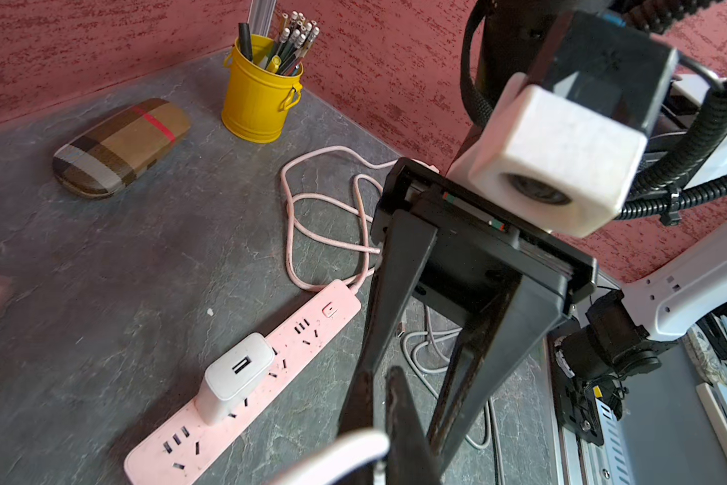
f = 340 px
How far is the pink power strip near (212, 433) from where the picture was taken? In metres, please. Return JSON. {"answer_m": 0.256}
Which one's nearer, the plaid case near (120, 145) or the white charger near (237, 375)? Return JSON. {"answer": "white charger"}
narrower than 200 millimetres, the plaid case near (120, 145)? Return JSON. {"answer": true}
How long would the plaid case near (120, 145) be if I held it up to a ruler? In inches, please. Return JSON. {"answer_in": 6.1}
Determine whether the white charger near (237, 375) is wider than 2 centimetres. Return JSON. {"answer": true}
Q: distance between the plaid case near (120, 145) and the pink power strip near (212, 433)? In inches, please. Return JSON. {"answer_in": 11.4}
